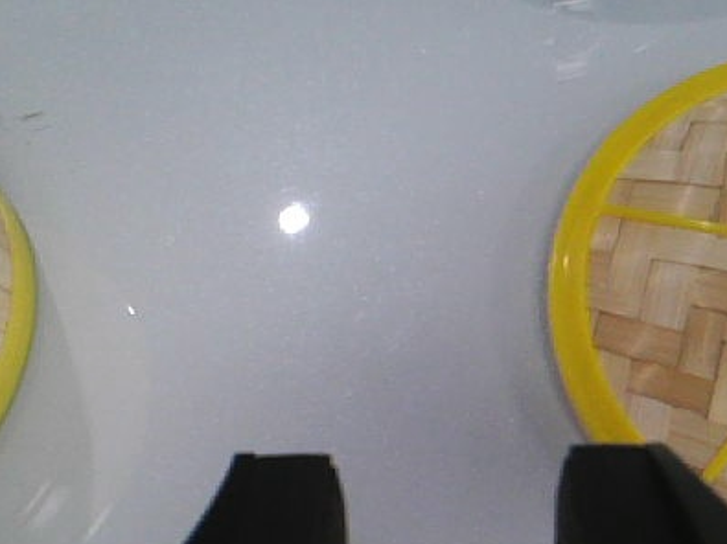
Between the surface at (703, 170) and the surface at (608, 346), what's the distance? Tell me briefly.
The distance is about 8.0 cm.
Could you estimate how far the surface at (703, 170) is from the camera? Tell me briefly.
About 34.4 cm.
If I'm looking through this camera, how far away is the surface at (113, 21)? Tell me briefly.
Its depth is about 47.4 cm.
